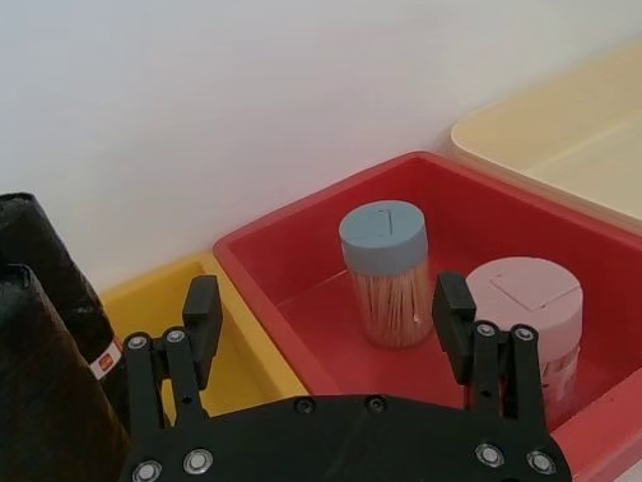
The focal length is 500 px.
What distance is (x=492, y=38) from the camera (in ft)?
1.286

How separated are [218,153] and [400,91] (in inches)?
5.76

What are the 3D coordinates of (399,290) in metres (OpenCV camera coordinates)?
(0.044, 0.028, 0.284)

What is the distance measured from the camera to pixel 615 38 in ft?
1.468

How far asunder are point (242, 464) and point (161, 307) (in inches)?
9.31

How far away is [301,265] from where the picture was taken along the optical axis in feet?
1.194

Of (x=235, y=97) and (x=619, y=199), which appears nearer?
(x=235, y=97)

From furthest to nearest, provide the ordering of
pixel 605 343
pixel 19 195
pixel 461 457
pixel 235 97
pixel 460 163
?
pixel 460 163, pixel 235 97, pixel 605 343, pixel 19 195, pixel 461 457

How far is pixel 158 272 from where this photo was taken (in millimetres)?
318

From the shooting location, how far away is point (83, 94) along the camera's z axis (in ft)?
0.916

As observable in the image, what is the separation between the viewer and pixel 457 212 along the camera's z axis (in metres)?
0.353

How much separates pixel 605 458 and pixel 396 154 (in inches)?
10.81

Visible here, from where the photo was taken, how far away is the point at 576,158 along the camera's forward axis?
1.474ft

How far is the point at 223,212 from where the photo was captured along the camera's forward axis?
1.135 ft

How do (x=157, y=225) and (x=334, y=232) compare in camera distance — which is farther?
(x=334, y=232)

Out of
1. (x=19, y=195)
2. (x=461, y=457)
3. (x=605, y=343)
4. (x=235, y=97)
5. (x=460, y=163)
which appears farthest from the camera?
(x=460, y=163)

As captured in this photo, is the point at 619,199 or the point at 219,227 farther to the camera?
the point at 619,199

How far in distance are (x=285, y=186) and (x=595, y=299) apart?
0.210 meters

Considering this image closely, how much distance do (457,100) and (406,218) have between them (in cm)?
16.5

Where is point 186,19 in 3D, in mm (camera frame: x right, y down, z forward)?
(-80, -131, 294)

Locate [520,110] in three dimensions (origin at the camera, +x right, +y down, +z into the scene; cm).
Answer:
(17.0, -11.2, 42.7)

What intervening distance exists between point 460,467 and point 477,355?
0.159 feet

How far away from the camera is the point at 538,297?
21.0cm
